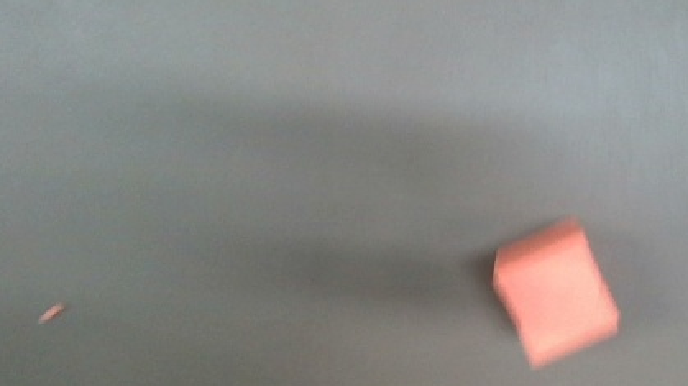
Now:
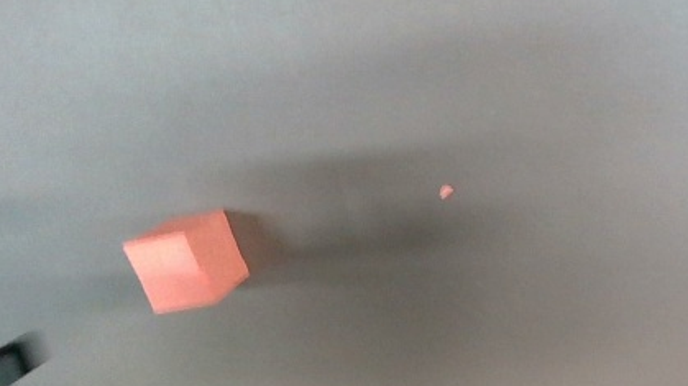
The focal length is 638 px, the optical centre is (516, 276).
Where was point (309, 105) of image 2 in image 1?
out of view
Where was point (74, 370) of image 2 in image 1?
out of view
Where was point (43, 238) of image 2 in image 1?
out of view
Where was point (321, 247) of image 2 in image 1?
out of view
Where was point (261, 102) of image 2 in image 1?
out of view
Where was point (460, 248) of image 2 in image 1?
out of view
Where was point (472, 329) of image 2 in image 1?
out of view
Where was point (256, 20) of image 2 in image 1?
out of view
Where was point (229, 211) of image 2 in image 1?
out of view
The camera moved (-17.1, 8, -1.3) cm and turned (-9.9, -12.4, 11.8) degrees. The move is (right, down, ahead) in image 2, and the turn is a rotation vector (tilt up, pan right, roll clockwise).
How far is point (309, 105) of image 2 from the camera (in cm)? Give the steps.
Match in image 1: out of view, so can't triangulate
Estimated depth ~ 50.9 cm
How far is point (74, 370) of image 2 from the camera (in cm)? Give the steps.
Match in image 1: out of view, so can't triangulate
Estimated depth ~ 65.9 cm
